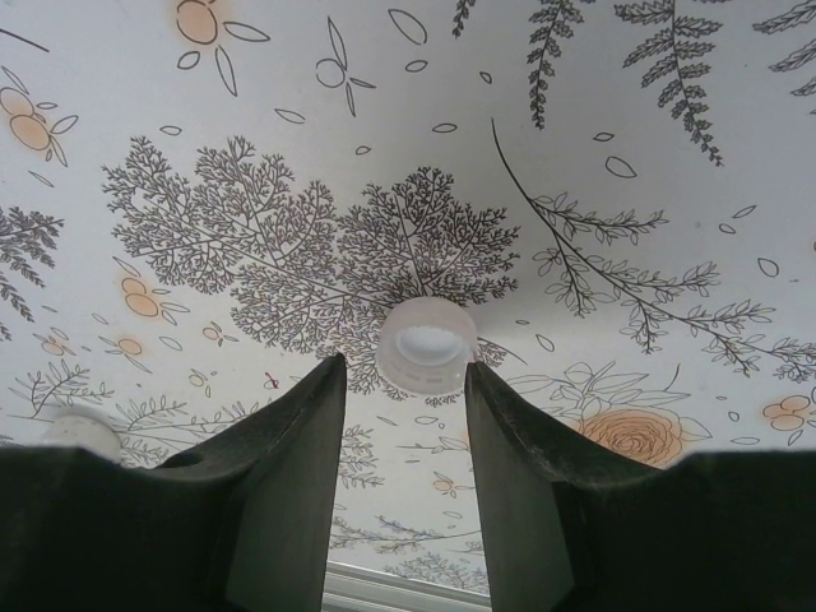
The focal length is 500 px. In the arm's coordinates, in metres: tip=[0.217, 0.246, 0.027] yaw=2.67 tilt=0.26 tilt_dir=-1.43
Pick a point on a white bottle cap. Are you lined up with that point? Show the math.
White bottle cap: at (426, 344)
Going straight down, the gripper lands at: (407, 355)
Error right in the picture ≈ 0.005 m
Error up in the picture ≈ 0.003 m
Picture right, in the arm's axes = (cos(yaw), sin(yaw)) = (cos(2.67), sin(2.67)) = (-0.891, 0.454)
Picture up, in the arm's axes = (-sin(yaw), cos(yaw)) = (-0.454, -0.891)
Move = error right × picture right + error up × picture up = 0.005 × (-0.891, 0.454) + 0.003 × (-0.454, -0.891) = (-0.006, 0.000) m
New position = tip + move = (0.217, 0.246) + (-0.006, 0.000) = (0.211, 0.246) m
Distance to move = √((-0.006)² + 0.000²) = 0.006 m
Lined up (within 0.02 m)? 0.006 < 0.02, so yes
